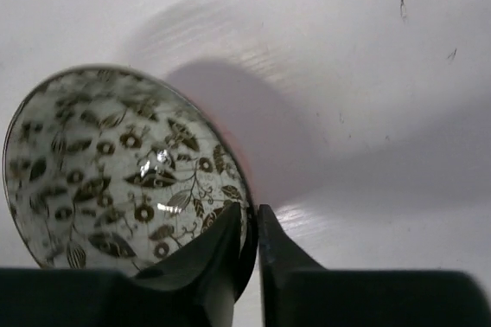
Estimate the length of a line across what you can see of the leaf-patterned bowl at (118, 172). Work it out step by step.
Physical size ≈ 10.4 cm
Edges: (4, 157), (247, 187)
Apparent size = √((247 − 4)² + (187 − 157)²) = 245 px
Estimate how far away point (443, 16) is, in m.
0.14
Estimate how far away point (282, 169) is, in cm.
17.2
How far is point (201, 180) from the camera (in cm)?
17.3
